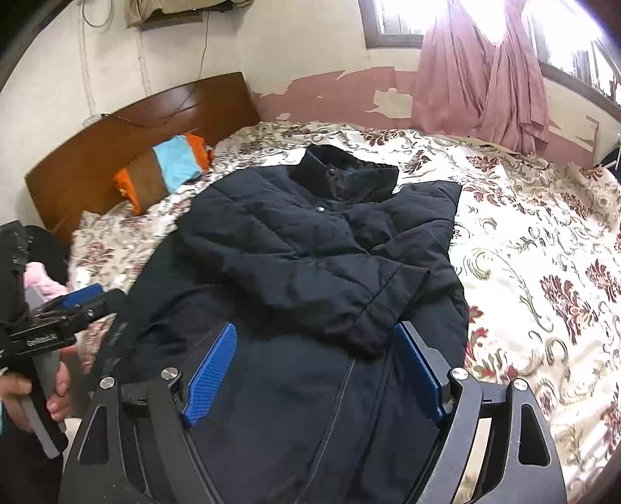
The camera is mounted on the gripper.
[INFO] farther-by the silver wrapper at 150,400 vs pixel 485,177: Not in the image.
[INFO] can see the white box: No.
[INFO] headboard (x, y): 128,140
